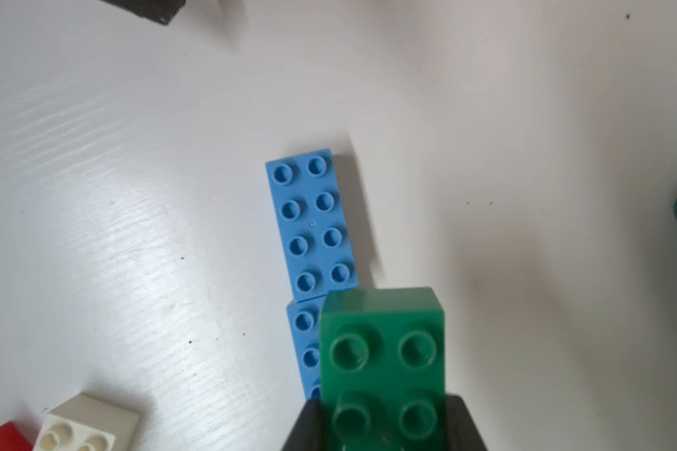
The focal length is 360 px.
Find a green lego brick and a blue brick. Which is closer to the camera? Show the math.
Green lego brick: at (382, 329), depth ≈ 8.1 cm
Blue brick: at (304, 185), depth ≈ 17.3 cm
Depths: 8.1 < 17.3
Answer: green lego brick
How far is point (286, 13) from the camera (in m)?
0.191
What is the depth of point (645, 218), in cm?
20.7
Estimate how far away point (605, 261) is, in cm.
20.4
